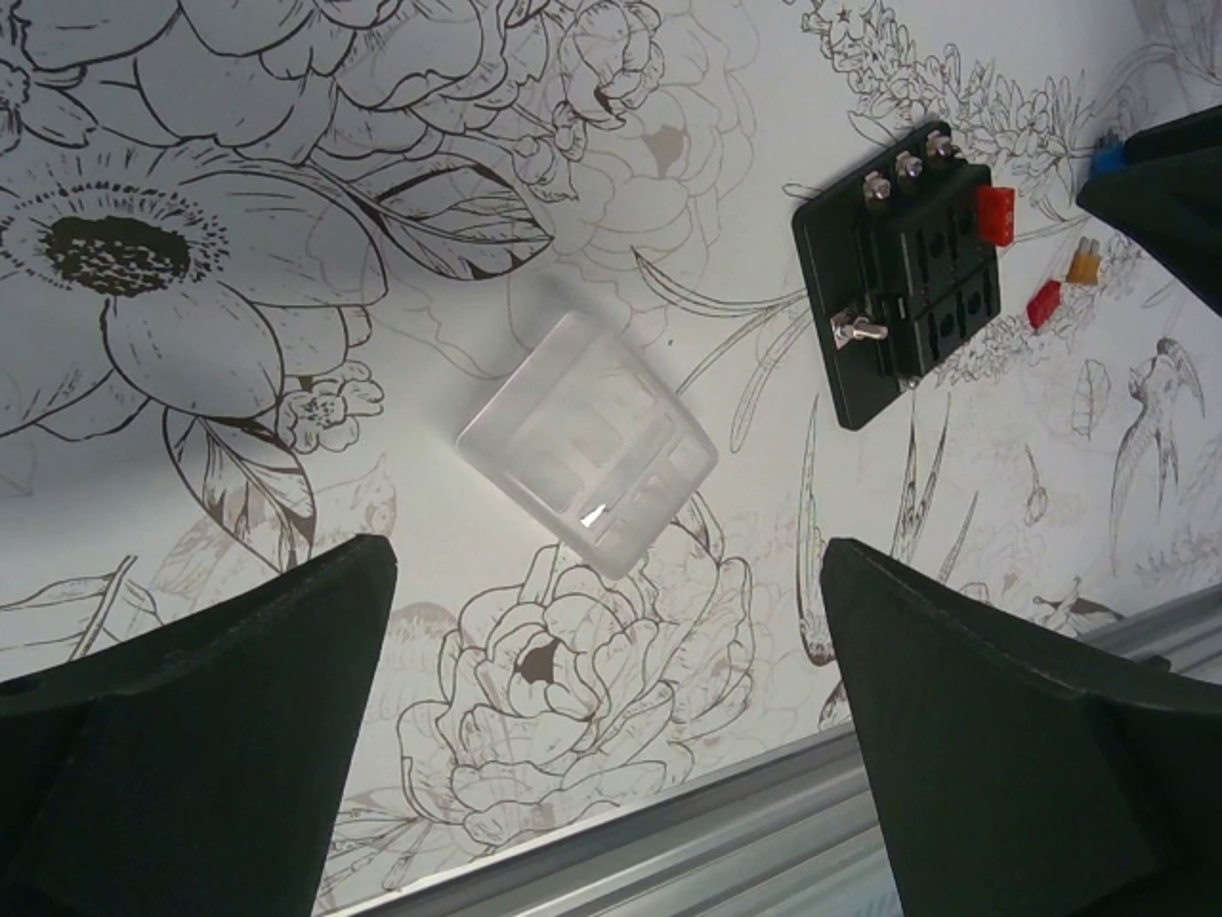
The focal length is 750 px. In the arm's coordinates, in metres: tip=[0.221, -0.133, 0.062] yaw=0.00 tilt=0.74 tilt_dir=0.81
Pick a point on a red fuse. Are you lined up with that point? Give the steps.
Red fuse: pixel (995, 201)
Going straight down, the gripper lands at: (484, 474)
Offset right in the image ≈ 0.170 m
Offset up in the image ≈ 0.063 m
Image right, in the arm's axes = (cos(yaw), sin(yaw)) = (cos(0.00), sin(0.00)) = (1.000, 0.000)
Image up, in the arm's axes = (-sin(yaw), cos(yaw)) = (0.000, 1.000)
Move = offset right × image right + offset up × image up = 0.170 × (1.000, 0.000) + 0.063 × (0.000, 1.000) = (0.170, 0.063) m
Goal = tip + move = (0.221, -0.133) + (0.170, 0.063) = (0.391, -0.070) m
Length of the move = √(0.170² + 0.063²) = 0.181 m
Lined up (within 0.02 m)? 0.181 ≥ 0.02, so no
